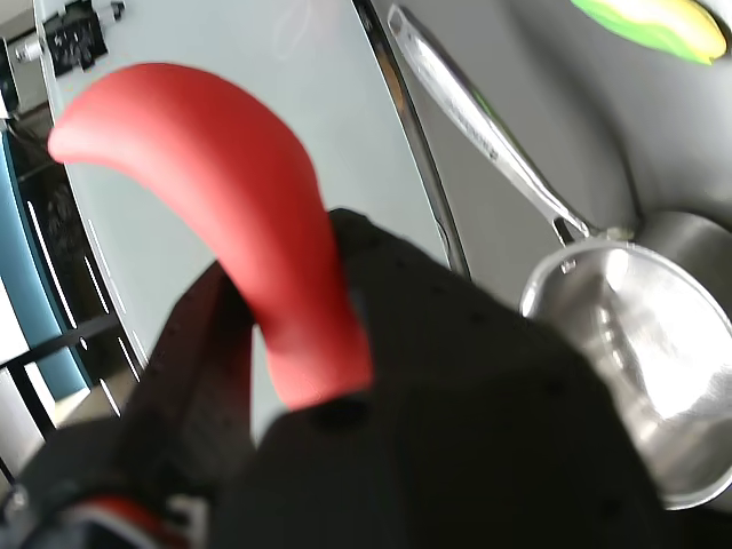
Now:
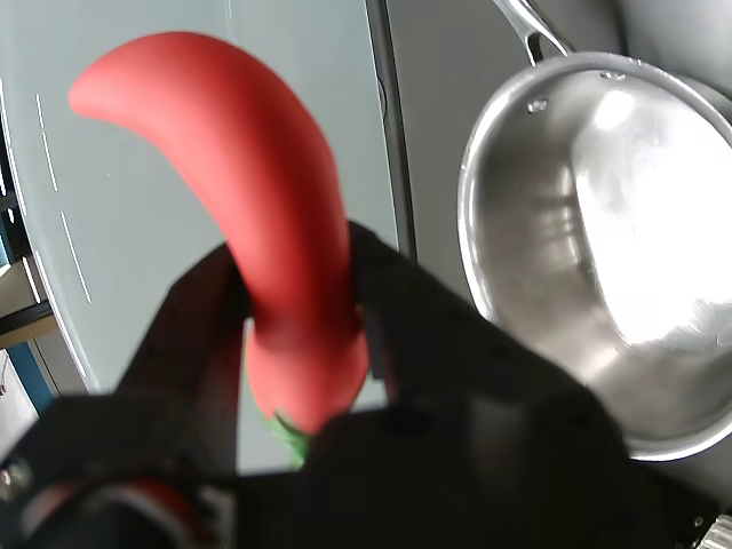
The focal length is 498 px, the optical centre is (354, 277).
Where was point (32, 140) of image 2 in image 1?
[145, 320]
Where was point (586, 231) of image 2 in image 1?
[628, 340]
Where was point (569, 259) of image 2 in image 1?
[616, 366]
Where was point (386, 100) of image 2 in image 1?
[447, 238]
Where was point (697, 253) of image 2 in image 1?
[708, 341]
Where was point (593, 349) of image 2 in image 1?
[639, 425]
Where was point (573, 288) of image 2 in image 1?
[622, 386]
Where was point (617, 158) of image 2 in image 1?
[639, 279]
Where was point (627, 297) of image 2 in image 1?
[661, 383]
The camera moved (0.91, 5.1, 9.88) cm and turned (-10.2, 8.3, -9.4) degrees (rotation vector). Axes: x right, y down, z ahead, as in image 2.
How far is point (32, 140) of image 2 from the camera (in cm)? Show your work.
Match in image 1: (145, 320)
Lens distortion: too large to triangulate
Estimated depth: about 38.4 cm
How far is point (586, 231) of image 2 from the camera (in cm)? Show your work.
Match in image 1: (628, 340)
Lens distortion: too large to triangulate
Estimated depth: about 32.5 cm
